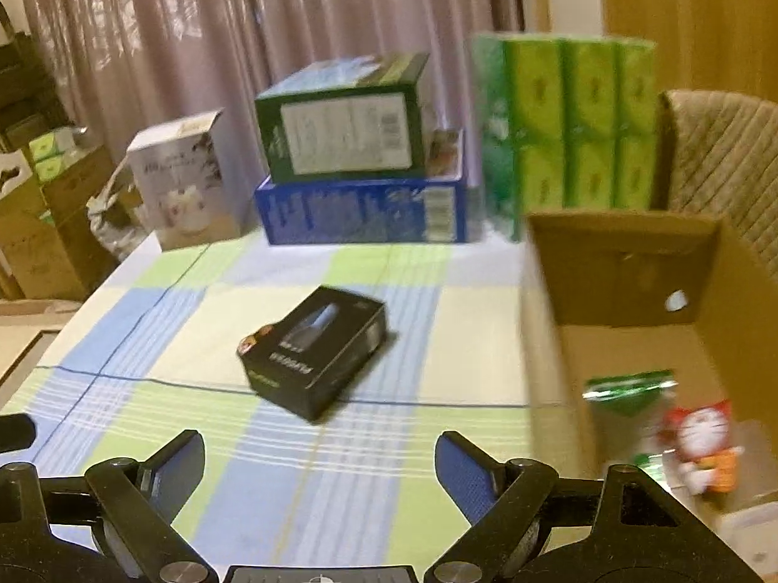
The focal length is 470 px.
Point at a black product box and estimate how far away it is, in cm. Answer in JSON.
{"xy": [298, 361], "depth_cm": 40.3}
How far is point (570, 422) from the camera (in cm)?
19.6
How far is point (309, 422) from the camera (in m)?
0.407
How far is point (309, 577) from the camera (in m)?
0.057
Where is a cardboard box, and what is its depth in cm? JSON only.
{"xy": [427, 209], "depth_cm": 56.7}
